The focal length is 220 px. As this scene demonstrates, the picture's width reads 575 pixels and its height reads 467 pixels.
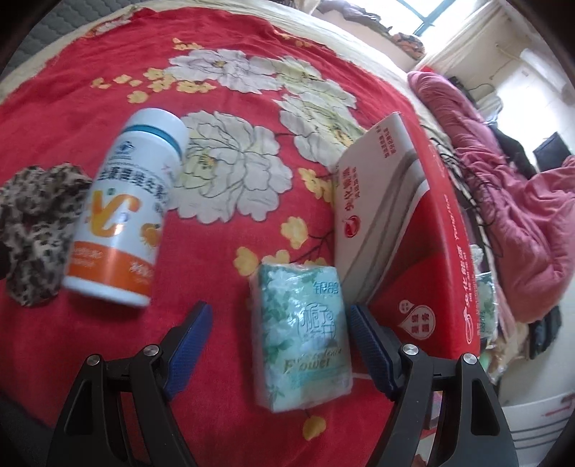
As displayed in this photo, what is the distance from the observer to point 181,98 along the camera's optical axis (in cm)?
16.0

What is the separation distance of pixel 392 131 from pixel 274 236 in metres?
0.112

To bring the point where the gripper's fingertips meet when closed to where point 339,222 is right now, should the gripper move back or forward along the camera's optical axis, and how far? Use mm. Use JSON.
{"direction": "forward", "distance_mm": 33}

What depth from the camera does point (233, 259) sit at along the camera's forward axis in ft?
0.420

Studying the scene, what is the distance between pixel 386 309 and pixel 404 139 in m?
0.107

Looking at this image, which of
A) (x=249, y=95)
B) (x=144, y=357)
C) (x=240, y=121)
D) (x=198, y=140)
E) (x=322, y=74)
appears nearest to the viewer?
(x=144, y=357)

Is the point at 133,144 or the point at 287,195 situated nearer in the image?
the point at 133,144

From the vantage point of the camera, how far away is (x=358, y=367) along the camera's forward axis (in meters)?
0.107

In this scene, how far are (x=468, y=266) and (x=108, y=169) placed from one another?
0.658 feet

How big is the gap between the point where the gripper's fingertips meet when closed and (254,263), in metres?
0.032

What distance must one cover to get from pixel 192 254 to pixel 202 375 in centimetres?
6.7

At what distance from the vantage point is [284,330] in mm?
99

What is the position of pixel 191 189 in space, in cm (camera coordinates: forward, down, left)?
(13.2, -3.6, 5.9)

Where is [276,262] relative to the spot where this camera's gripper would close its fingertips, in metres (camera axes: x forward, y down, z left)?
(0.009, -0.026, 0.005)

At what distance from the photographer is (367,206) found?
13.6 centimetres

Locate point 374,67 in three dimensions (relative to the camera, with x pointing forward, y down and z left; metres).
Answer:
(0.592, -0.686, -0.353)

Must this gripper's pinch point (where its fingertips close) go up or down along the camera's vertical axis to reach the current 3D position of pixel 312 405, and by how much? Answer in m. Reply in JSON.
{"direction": "down", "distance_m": 0.047}

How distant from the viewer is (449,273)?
0.082m

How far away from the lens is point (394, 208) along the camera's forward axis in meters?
0.115

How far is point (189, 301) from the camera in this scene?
10.9 cm

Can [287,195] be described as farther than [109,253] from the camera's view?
Yes

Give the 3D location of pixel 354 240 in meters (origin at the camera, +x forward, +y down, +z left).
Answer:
(0.141, -0.004, -0.047)

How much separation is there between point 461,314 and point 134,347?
0.164m

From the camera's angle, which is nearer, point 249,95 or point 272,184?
point 272,184

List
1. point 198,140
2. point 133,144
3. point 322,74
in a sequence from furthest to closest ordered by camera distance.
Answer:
point 322,74, point 198,140, point 133,144

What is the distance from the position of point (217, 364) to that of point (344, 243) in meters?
0.111

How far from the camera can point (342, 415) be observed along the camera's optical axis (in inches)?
4.37
